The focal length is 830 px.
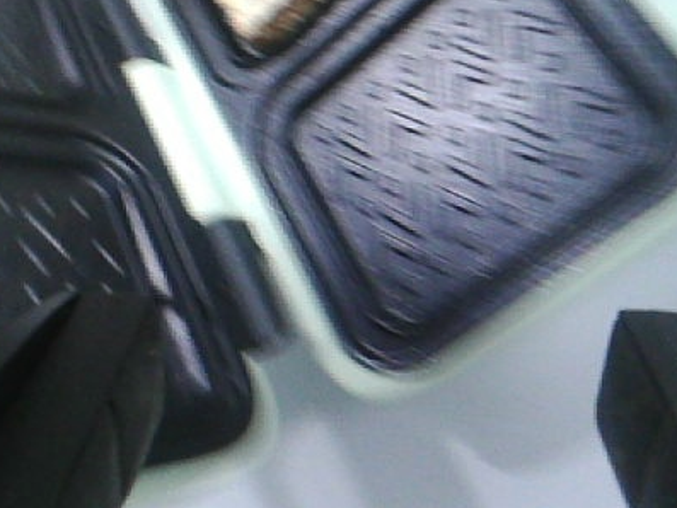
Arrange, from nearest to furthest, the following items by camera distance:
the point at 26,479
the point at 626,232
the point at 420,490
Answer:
1. the point at 26,479
2. the point at 626,232
3. the point at 420,490

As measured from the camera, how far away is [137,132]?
0.30 metres

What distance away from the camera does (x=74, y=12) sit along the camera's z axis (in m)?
0.32

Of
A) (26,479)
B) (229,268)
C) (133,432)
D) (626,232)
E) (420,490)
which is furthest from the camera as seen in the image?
(420,490)

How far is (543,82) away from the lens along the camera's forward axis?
10.17 inches

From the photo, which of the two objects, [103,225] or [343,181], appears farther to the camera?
[343,181]

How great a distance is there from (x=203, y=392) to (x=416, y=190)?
0.306 ft

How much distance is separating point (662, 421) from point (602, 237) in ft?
0.51

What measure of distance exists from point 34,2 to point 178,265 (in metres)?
0.12

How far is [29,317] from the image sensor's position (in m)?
0.10

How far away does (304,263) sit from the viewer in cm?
29.2

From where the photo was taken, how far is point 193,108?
1.062ft

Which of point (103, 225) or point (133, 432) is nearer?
point (133, 432)

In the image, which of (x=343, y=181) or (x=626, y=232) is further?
(x=343, y=181)

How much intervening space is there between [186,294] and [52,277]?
0.138 feet

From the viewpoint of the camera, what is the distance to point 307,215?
29.5 centimetres

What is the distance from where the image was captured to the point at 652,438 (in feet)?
0.31

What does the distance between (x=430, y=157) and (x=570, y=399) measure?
0.10 metres

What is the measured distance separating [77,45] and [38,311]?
0.23 metres

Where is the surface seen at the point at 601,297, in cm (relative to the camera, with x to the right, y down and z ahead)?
(9.3, 1.5, 29.5)

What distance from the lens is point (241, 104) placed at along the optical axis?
31.5 centimetres

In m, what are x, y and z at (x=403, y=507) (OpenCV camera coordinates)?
(0.025, 0.095, 0.326)

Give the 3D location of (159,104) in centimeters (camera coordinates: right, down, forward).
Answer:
(-6.7, -5.6, 31.5)
